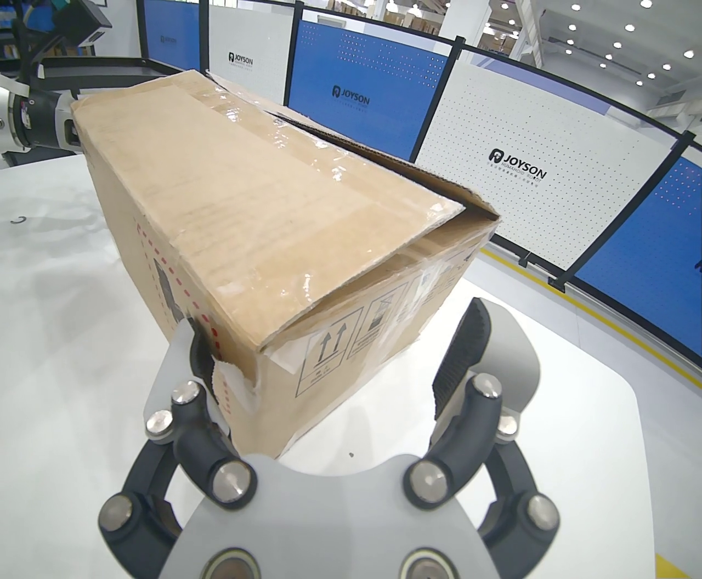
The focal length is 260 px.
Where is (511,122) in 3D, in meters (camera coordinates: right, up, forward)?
(1.218, 1.212, 1.773)

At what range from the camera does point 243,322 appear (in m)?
0.088

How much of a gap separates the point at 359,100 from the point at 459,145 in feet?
3.167

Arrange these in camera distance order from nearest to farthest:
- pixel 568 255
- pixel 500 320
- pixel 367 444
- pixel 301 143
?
pixel 500 320 < pixel 301 143 < pixel 367 444 < pixel 568 255

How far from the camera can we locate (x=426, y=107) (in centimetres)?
200.9

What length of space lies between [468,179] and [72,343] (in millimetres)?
2468

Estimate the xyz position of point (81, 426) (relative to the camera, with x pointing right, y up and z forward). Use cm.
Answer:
(-18.9, -9.6, 18.8)

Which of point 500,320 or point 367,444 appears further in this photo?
point 367,444

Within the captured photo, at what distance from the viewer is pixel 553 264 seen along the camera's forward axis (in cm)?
202.9

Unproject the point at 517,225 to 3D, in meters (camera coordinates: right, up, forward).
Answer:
(1.413, 0.540, 2.057)

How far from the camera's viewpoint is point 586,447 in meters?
0.274

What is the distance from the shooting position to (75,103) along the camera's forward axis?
0.180m

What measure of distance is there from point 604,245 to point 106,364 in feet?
8.676

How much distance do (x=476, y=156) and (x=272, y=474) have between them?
2.473 m

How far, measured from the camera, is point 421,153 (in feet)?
7.207

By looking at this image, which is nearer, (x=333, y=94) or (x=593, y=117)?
(x=593, y=117)

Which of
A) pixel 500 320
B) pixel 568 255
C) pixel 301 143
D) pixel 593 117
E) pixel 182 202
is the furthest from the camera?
pixel 568 255

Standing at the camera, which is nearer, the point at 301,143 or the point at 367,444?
the point at 301,143

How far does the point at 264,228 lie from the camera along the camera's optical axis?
11.1cm

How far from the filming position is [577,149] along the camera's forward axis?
1638 mm

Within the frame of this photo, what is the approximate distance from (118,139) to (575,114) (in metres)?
2.430

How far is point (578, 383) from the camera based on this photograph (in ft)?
1.116

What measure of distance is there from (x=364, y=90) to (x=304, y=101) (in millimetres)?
657
